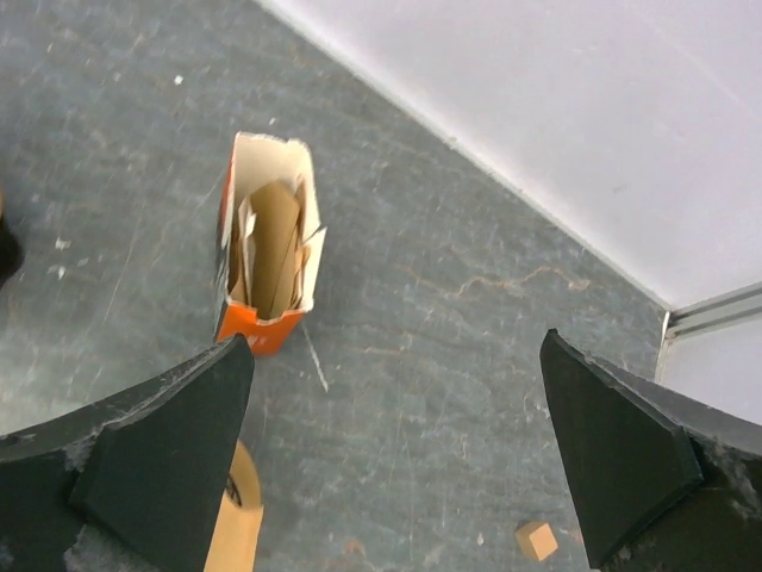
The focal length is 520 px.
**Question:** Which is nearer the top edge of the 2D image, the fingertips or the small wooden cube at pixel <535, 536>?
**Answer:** The fingertips

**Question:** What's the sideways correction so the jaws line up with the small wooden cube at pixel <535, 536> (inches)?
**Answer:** Right 5.0 inches

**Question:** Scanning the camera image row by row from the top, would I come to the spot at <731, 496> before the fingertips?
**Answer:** No

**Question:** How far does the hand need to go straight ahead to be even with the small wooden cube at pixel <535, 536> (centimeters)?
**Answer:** 4.0 centimeters

